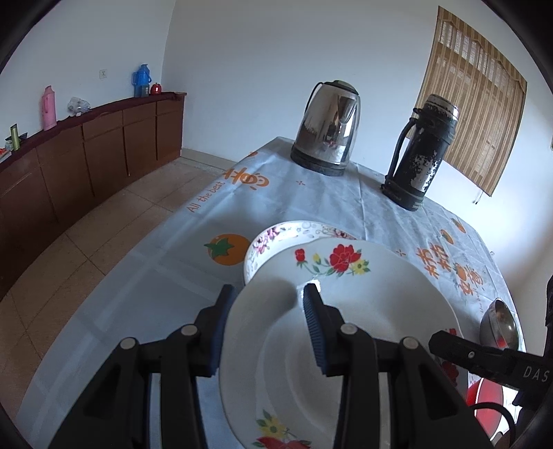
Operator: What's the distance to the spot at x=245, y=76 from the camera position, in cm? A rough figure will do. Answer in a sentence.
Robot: The image puts the spot at x=245, y=76 at a depth of 151 cm.
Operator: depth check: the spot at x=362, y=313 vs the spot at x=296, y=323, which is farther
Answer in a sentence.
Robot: Of the spot at x=362, y=313 and the spot at x=296, y=323, the one farther from the camera is the spot at x=362, y=313.
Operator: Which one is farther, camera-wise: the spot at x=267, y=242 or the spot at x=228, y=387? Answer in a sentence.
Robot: Of the spot at x=267, y=242 and the spot at x=228, y=387, the camera is farther from the spot at x=267, y=242.
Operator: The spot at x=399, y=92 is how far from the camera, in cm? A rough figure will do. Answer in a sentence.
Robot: From where the picture was taken, the spot at x=399, y=92 is about 115 cm away.
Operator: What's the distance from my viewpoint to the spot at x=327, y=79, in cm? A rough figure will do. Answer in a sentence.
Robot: The depth of the spot at x=327, y=79 is 132 cm.
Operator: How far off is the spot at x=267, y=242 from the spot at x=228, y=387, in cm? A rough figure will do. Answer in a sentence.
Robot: The real-world distance between the spot at x=228, y=387 and the spot at x=267, y=242 is approximately 18 cm.
